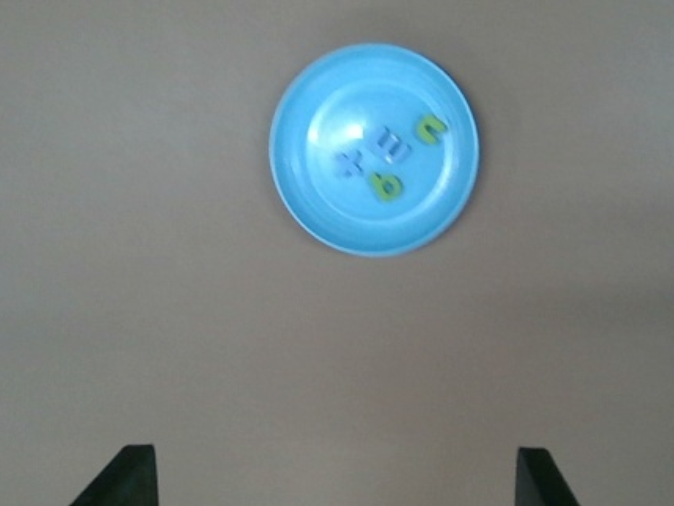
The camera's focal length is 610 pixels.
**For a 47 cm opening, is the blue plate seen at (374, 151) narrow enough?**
Yes.

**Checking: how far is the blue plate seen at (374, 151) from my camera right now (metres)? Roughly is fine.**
0.60

